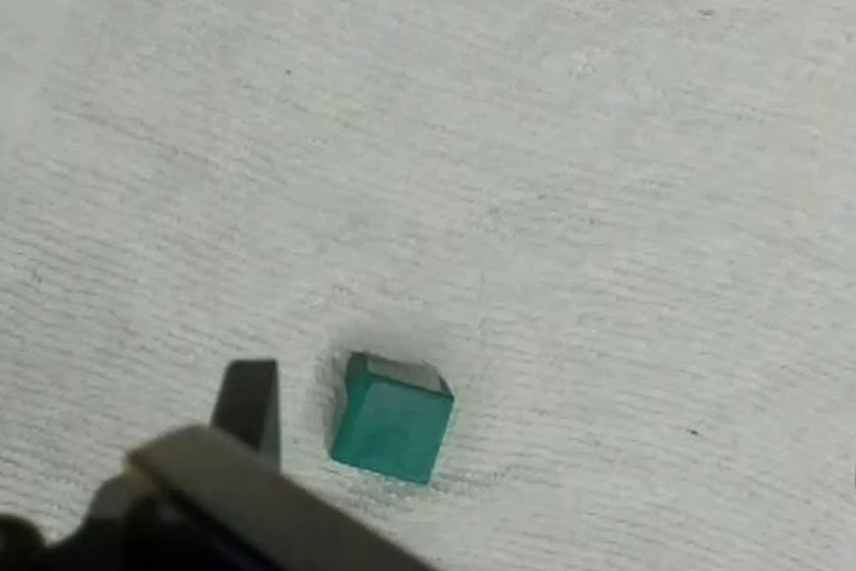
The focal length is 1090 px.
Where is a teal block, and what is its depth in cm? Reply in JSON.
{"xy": [389, 424], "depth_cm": 36.2}
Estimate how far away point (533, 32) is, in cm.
36.6
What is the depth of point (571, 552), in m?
0.404
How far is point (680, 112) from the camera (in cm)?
37.7
